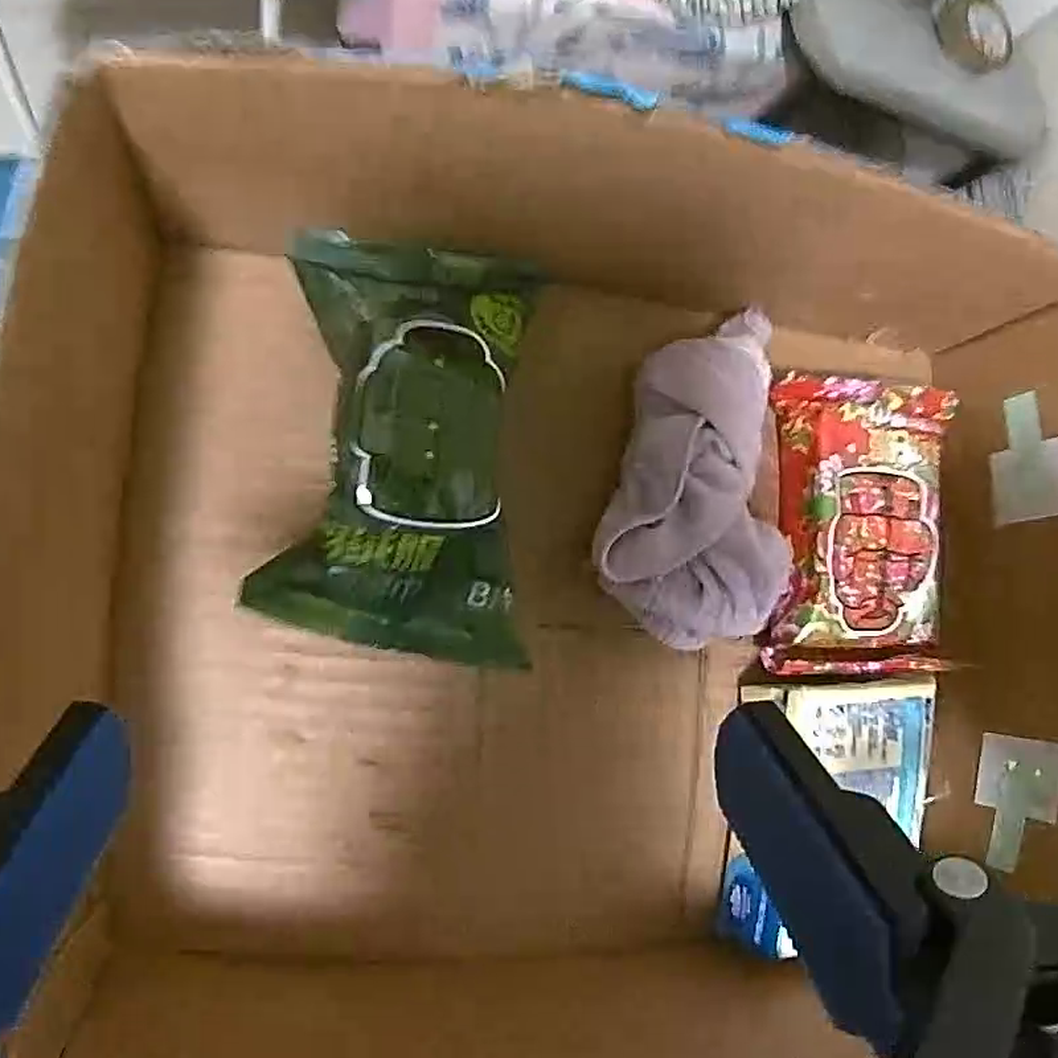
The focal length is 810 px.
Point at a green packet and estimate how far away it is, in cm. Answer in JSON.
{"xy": [400, 564], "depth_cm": 21.2}
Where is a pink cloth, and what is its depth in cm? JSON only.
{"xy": [687, 558], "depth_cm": 23.0}
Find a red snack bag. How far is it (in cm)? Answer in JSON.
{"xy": [856, 445], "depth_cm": 25.5}
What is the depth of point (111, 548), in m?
0.230
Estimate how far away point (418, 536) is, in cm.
21.2
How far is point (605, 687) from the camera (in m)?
0.262
